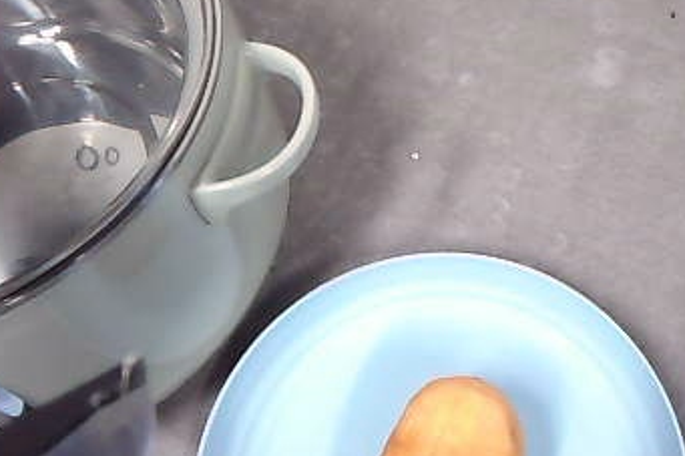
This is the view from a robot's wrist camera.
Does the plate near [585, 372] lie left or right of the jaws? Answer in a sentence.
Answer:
For alignment with the plate near [585, 372], the direction of travel is right.
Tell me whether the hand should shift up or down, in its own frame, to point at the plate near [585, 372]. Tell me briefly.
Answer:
Move the gripper down.
